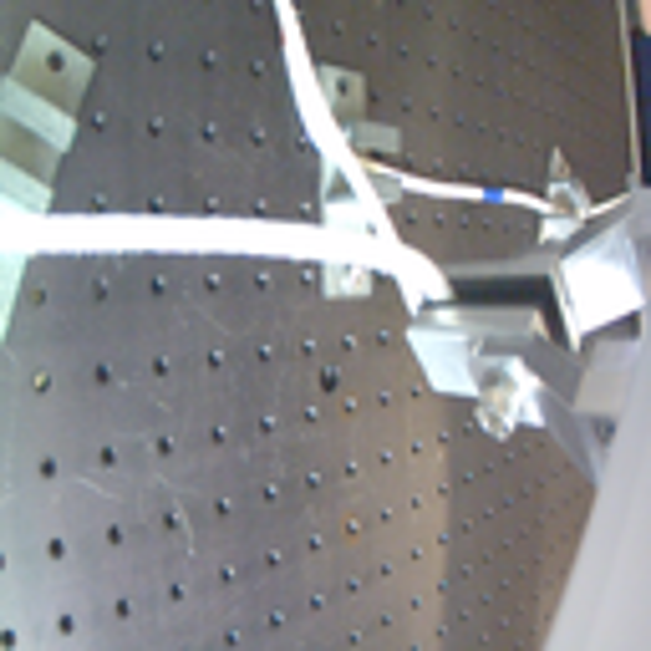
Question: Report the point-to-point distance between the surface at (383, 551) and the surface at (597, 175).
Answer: 35.5 cm.

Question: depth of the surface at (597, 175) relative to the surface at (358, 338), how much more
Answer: 18.6 cm.

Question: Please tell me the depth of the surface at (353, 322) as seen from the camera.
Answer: 27.8 cm.

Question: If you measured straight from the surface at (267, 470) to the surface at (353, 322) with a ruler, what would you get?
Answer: 7.4 cm.

